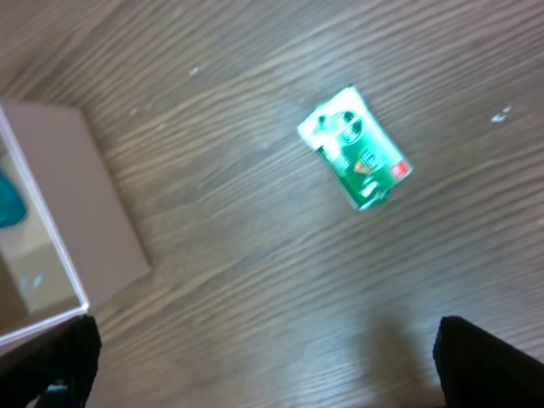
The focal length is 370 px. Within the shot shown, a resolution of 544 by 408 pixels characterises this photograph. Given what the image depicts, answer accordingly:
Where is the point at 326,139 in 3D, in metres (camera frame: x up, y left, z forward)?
(0.053, -0.045, 0.306)

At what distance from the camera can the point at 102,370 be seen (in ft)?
1.404

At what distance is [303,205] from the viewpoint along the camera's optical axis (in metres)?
0.346

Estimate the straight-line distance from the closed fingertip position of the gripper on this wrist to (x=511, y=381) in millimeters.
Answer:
54

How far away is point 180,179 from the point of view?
1.207 ft

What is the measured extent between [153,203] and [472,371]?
34.4 centimetres

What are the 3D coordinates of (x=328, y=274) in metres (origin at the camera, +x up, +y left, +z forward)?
(-0.067, -0.053, 0.352)

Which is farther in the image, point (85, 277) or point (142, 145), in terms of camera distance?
point (142, 145)

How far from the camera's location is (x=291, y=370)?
376 mm

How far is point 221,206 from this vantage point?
1.193 feet

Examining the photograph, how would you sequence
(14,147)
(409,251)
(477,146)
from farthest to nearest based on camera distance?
(409,251)
(477,146)
(14,147)

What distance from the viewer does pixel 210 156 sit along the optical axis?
35.8 cm

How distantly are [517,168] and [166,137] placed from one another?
12.39 inches

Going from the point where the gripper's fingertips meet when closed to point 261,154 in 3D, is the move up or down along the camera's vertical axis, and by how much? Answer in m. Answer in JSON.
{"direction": "up", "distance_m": 0.081}

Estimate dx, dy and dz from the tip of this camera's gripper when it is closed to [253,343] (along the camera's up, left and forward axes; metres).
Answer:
(-0.110, 0.017, 0.285)

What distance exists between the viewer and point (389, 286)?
34.1cm

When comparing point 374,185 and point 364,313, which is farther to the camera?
point 364,313

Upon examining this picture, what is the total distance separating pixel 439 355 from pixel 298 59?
28.6 centimetres

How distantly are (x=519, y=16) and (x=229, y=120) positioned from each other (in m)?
0.249

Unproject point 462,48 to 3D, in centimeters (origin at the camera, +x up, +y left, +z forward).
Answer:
(12.6, -15.4, 29.8)

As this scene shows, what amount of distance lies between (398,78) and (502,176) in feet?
0.387

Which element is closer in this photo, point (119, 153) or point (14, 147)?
point (14, 147)

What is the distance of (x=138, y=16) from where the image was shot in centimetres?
35.0

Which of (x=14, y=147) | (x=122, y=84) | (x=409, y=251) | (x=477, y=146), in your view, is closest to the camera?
(x=14, y=147)

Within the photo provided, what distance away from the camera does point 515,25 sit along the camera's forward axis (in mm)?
289

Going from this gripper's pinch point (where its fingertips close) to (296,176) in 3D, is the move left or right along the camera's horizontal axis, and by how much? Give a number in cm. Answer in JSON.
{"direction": "right", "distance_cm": 2.5}

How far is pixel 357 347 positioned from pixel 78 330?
319 millimetres
